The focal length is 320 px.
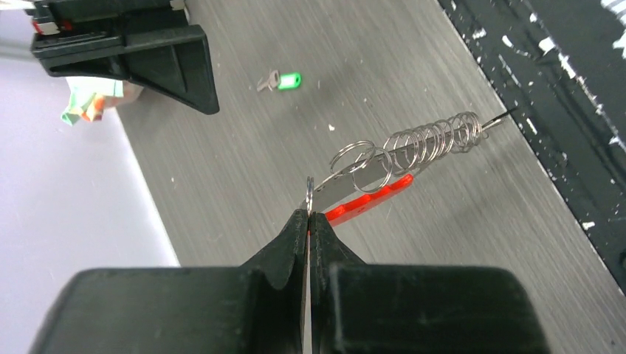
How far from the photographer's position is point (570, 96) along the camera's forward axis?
0.30 metres

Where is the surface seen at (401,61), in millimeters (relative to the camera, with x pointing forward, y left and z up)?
(382, -107, 142)

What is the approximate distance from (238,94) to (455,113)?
0.35m

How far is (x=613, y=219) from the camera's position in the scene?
29.4 centimetres

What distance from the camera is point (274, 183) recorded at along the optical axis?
20.87 inches

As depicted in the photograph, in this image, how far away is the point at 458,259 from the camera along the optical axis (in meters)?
0.38

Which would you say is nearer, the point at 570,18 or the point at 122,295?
the point at 122,295

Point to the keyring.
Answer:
(402, 148)

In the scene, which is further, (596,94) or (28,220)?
(28,220)

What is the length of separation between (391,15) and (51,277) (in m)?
0.73

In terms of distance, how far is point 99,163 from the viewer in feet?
2.45

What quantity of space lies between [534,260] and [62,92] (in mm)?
985

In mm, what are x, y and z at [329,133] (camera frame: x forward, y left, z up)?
(456, -24, 64)

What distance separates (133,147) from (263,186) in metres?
0.43

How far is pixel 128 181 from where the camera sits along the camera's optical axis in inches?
30.57

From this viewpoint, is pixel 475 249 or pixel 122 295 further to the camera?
pixel 475 249

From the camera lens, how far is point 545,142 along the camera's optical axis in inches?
12.36

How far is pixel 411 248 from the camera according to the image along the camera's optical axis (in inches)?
16.15
